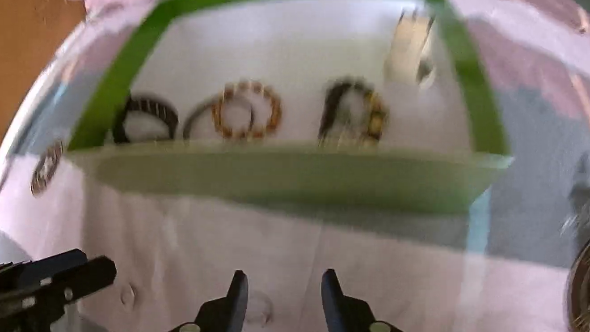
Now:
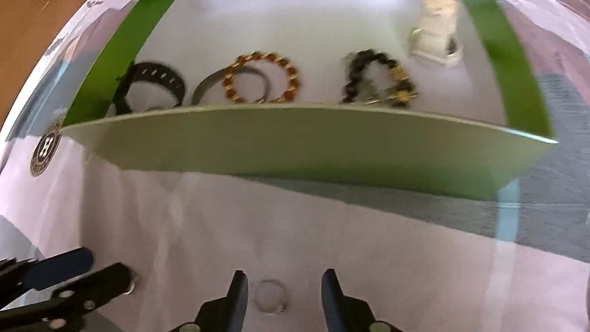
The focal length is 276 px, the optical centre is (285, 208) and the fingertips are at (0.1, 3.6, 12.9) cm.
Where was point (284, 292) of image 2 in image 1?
[269, 305]
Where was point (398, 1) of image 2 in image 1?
[377, 24]
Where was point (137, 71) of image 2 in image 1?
[133, 102]
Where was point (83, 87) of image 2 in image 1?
[83, 115]
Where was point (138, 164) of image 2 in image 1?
[136, 187]
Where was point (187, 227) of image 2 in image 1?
[181, 248]
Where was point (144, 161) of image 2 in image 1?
[141, 185]
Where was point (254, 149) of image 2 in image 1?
[239, 178]
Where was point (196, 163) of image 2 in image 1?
[189, 188]
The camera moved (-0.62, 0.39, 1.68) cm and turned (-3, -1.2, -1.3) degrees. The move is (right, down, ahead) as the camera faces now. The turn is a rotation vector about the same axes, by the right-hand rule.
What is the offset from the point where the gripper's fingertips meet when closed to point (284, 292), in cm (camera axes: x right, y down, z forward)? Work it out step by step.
In image 1: (269, 305)
Lens distortion: small
With the camera's turn undone = (269, 305) rotated by (3, 1.2, 1.3) degrees = (273, 289)
Disparity in x = 273 − 284 = -11 px
Pixels from centre = 273 − 285 = -12 px
Depth = (focal length × move right − pixels from centre × move ahead) ÷ disparity = (276 × (-0.62) − (-12) × 1.68) ÷ (-11) = (-171.12 − (-20.16)) ÷ (-11) = -150.96 ÷ (-11) = 13.7 cm
Right of the camera = (x − centre x) × depth ÷ focal length = (284 − 285) × 13.7 ÷ 276 = 0.0 cm
Down from the camera = (y − centre y) × depth ÷ focal length = (292 − 208) × 13.7 ÷ 276 = 4.2 cm
Offset = (right, down, depth) − fingertips = (0.0, 4.2, 13.7) − (0.1, 3.6, 12.9) = (-0.1, 0.6, 0.8) cm
Is that point where the fingertips would close? maybe
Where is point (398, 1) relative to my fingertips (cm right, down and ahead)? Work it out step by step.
In image 1: (377, 24)
Lens distortion: too large to triangulate
Depth by eye ≈ 18.3 cm
Right of the camera ≈ 10.3 cm
Down from the camera ≈ -19.0 cm
Offset = (right, down, depth) − fingertips = (10.3, -19.0, 18.3) − (0.1, 3.6, 12.9) = (10.2, -22.6, 5.4) cm
Is that point where the fingertips would close? no
